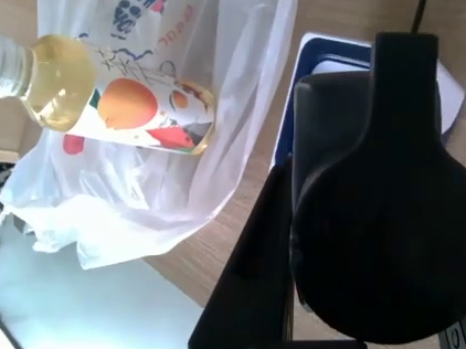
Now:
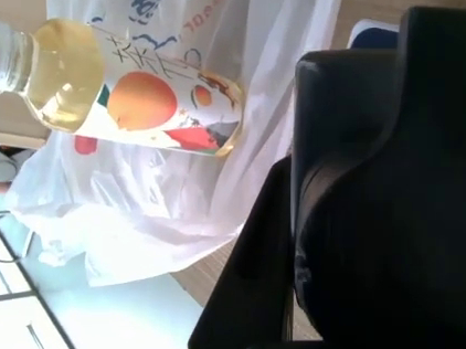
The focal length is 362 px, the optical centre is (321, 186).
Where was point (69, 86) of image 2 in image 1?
[63, 92]
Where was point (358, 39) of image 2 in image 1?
[305, 47]
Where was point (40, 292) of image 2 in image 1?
[2, 320]
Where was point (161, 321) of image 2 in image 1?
[137, 339]
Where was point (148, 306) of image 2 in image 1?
[122, 324]
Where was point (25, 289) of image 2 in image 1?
out of view
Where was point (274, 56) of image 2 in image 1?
[241, 65]
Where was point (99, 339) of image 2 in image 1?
out of view
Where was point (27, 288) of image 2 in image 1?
out of view
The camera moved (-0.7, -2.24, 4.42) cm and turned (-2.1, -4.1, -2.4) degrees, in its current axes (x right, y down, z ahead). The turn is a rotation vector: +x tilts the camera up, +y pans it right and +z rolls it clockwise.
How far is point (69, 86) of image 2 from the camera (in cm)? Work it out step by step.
In image 1: (63, 92)
Lens distortion: small
With the camera's turn undone = (63, 92) rotated by (2.1, 4.1, 2.4) degrees = (102, 73)
Shift in x = 102 - 69 = 33 px
Pixels from centre = 102 - 321 = -219 px
Depth = (focal length × move right - pixels from centre × move ahead) / shift = (362 × (-0.7) - (-219) × 4.42) / 33 = (-253.4 - (-967.98)) / 33 = 714.58 / 33 = 21.7 cm
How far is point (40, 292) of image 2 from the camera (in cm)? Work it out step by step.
In image 1: (2, 320)
Lens distortion: too large to triangulate
Depth by eye ≈ 225.2 cm
